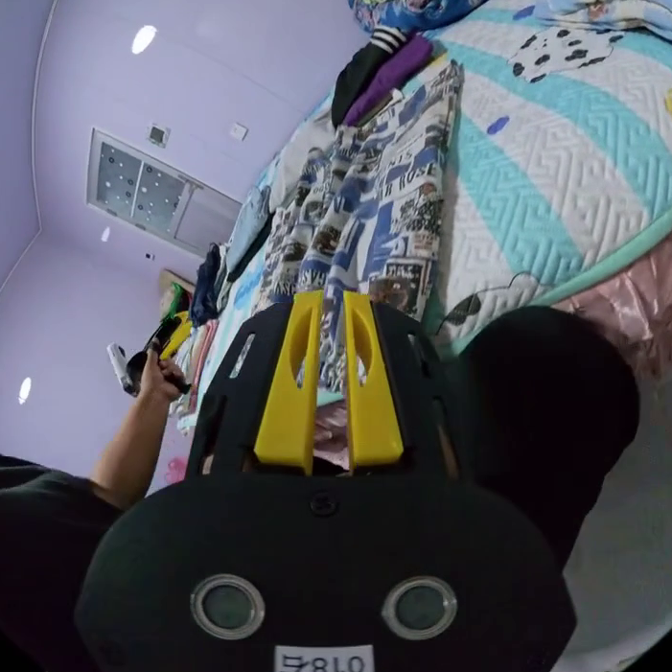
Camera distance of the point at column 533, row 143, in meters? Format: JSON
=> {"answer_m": 0.173}
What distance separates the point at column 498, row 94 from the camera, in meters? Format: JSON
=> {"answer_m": 0.211}
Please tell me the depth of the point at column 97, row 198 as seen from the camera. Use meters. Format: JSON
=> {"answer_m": 1.612}
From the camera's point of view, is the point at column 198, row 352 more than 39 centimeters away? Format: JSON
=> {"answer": true}
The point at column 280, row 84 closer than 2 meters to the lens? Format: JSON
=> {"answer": true}
